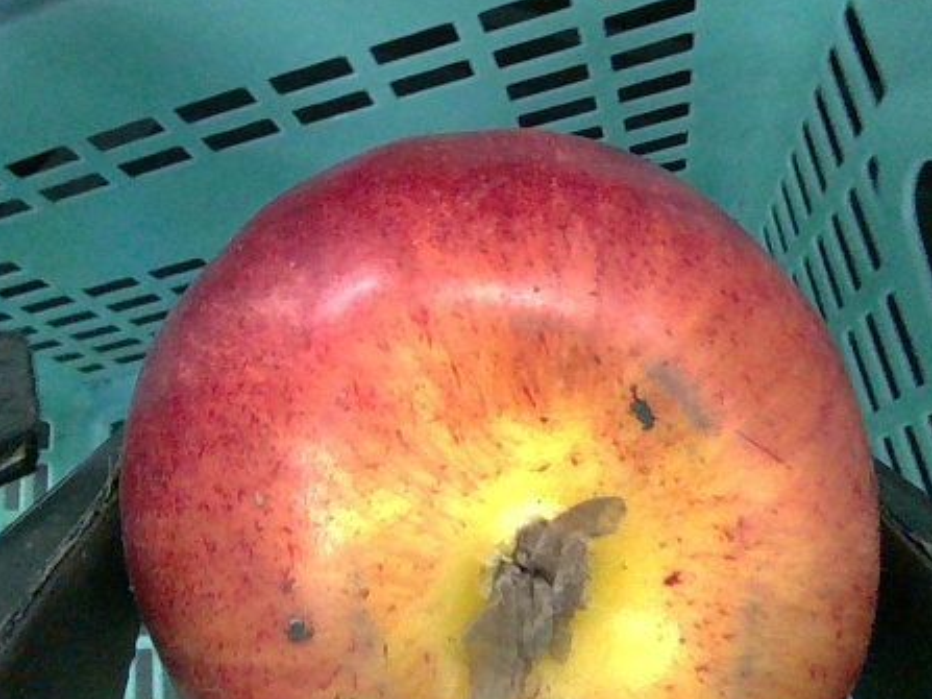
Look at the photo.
The separation between the fingertips and the apple near (x=501, y=472) measures 3.9cm.
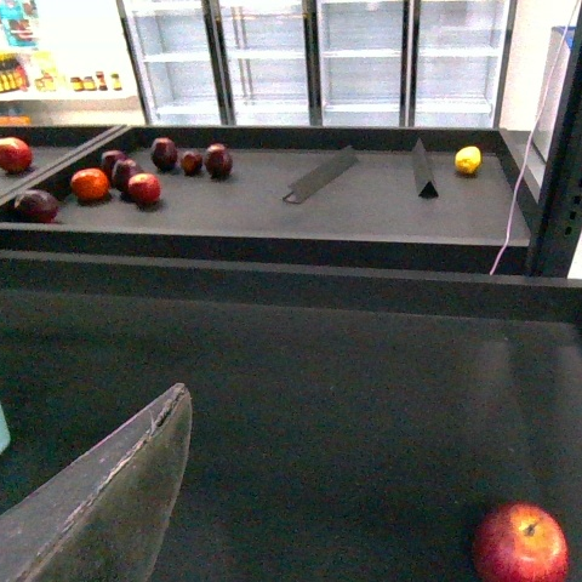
The separation between the fingertips and the apple near (x=520, y=545) measures 39.1cm.
